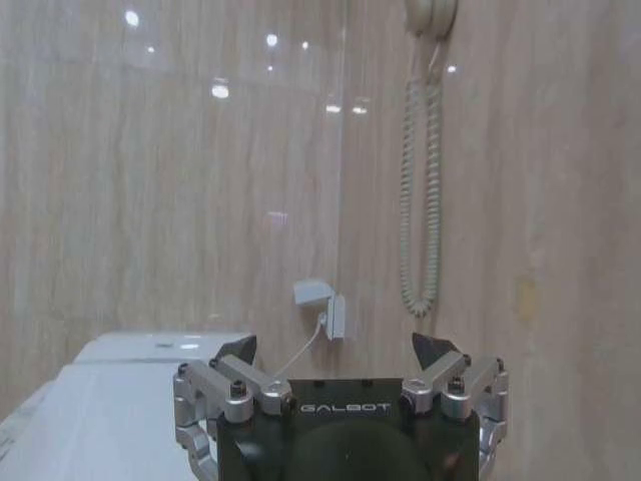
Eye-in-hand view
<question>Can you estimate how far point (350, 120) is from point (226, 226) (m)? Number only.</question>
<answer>0.460</answer>
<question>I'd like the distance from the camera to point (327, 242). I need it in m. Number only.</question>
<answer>1.057</answer>
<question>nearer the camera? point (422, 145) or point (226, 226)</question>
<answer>point (422, 145)</answer>
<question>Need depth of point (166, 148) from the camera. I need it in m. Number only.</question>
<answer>0.999</answer>
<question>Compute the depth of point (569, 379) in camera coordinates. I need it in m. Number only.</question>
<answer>0.248</answer>
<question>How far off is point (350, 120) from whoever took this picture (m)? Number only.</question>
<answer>1.019</answer>
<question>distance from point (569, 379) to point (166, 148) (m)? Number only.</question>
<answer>1.058</answer>
